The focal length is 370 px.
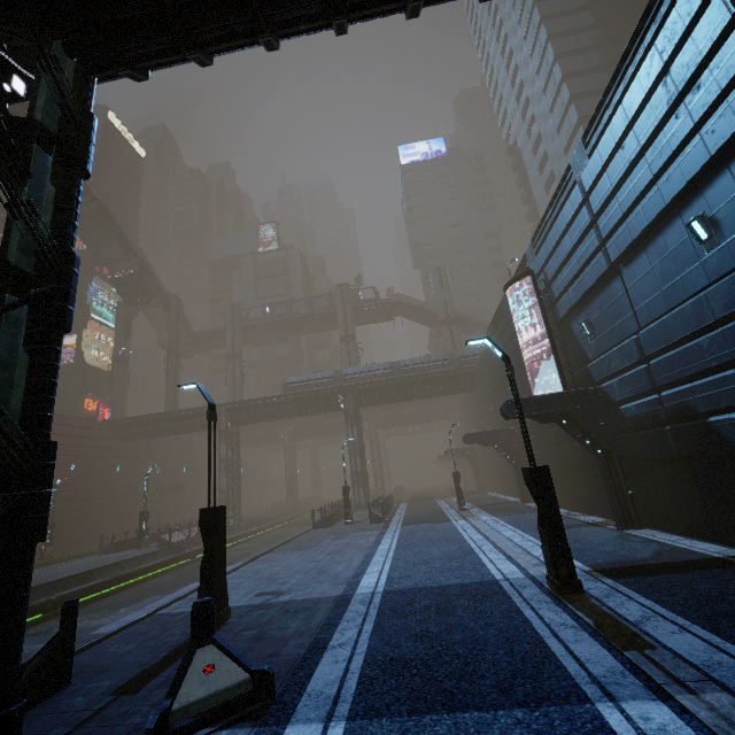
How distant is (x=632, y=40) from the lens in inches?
398

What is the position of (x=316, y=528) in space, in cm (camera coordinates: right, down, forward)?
(-341, 1076, 2452)

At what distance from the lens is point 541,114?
145ft

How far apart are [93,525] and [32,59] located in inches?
1641

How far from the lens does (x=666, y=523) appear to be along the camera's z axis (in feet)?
37.6

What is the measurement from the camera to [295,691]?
16.7ft

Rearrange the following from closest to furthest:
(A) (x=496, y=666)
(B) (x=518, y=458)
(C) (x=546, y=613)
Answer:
(A) (x=496, y=666)
(C) (x=546, y=613)
(B) (x=518, y=458)

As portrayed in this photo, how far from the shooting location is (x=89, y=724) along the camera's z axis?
4.94 m

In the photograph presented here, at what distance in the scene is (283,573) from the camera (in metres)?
12.5

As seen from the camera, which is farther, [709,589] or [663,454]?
[663,454]

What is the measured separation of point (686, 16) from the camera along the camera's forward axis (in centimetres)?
795

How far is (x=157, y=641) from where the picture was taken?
302 inches

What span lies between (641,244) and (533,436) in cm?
1378

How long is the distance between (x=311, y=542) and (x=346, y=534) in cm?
216

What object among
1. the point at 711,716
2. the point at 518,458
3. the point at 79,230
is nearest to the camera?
the point at 711,716

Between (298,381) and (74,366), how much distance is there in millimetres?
33475

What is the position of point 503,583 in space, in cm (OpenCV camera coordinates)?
(316, 502, 852)

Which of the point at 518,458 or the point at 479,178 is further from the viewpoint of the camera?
the point at 479,178

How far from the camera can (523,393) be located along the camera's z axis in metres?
23.2

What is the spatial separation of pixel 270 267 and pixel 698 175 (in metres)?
70.5

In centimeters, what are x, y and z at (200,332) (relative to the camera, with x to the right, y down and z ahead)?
(-2566, -538, 5644)

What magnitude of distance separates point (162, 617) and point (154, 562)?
15.0 metres

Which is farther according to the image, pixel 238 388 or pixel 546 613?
pixel 238 388
